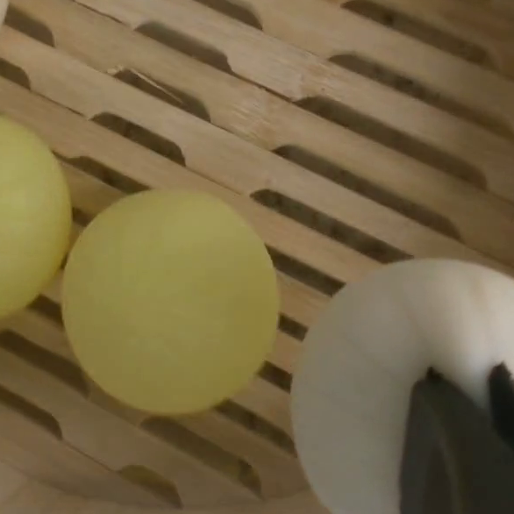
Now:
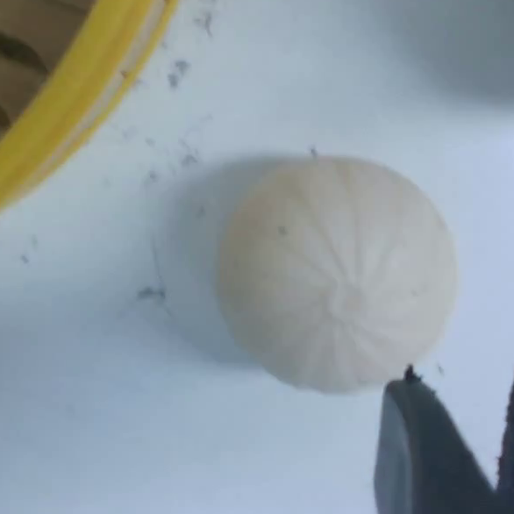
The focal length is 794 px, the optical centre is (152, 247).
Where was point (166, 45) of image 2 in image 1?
hidden
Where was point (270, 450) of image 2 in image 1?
out of view
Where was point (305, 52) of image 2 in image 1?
out of view
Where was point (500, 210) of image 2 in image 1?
out of view
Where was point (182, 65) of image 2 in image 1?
hidden
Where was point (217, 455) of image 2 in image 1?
out of view
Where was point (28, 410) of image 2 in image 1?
out of view
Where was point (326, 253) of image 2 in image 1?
out of view
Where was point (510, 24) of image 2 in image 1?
out of view
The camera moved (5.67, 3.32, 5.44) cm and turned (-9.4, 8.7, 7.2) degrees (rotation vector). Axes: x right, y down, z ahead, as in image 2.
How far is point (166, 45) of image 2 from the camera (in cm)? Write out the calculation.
Same point in image 1: hidden, so can't triangulate
Depth ≈ 19.2 cm
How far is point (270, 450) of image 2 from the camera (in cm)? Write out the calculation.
Same point in image 1: out of view, so can't triangulate
Depth ≈ 21.1 cm
